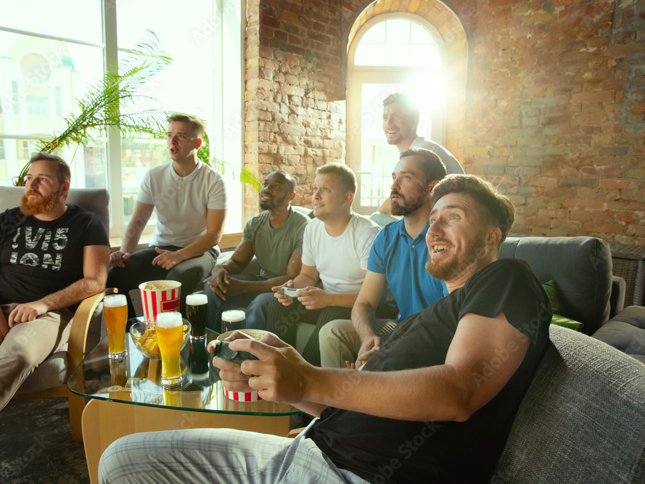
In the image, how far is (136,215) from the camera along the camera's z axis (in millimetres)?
2944

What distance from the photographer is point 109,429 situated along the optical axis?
146cm

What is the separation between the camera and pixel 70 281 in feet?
7.14

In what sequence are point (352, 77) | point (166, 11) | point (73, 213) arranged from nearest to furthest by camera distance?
1. point (73, 213)
2. point (166, 11)
3. point (352, 77)

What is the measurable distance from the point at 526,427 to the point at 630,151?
11.6 ft

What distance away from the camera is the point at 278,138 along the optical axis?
395 cm

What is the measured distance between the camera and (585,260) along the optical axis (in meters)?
1.91

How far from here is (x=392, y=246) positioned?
1.88 m

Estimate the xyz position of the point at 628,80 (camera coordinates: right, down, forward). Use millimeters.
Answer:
(2306, -1215, 3611)

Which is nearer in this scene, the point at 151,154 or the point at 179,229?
the point at 179,229

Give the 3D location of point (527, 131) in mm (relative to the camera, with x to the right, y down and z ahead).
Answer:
(1733, -933, 4022)

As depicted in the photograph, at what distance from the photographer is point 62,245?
7.11 feet

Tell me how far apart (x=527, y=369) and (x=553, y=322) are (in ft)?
3.49

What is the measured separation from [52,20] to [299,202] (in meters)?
2.21

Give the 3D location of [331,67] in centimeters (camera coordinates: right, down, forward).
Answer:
(8, -157, 422)

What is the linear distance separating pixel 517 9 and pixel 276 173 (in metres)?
2.73

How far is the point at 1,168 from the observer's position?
2.88 meters

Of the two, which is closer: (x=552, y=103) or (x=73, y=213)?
(x=73, y=213)

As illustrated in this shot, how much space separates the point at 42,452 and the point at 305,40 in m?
3.48

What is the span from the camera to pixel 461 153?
4436mm

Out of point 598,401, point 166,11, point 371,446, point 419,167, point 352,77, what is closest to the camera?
point 598,401

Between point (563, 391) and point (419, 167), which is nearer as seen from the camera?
point (563, 391)

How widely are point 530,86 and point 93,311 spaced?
3.73 m
